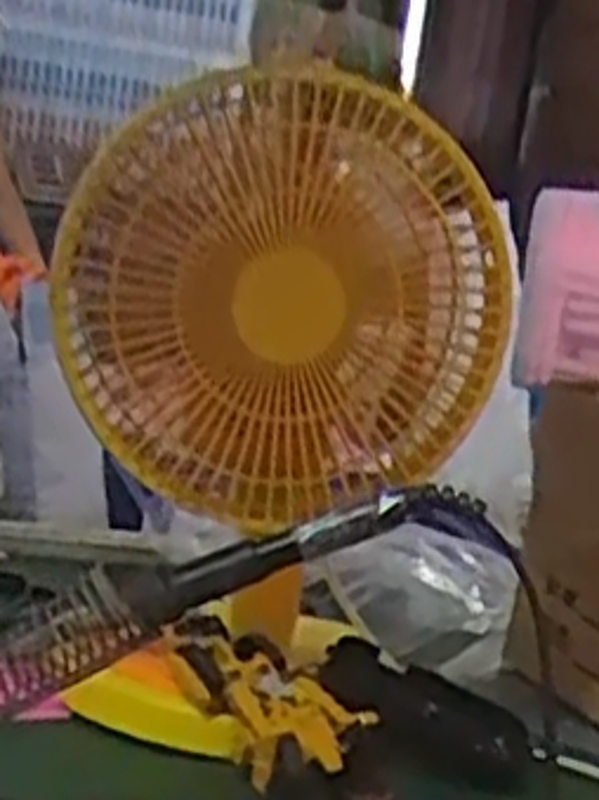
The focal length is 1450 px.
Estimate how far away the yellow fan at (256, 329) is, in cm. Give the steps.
Edge pixels: (278, 61), (278, 532)
Actual size ≈ 23.2 cm
Apparent size = 532 - 61 = 471 px
Depth = focal length · actual size / apparent size = 1450 · 23.2 / 471 = 71.4 cm
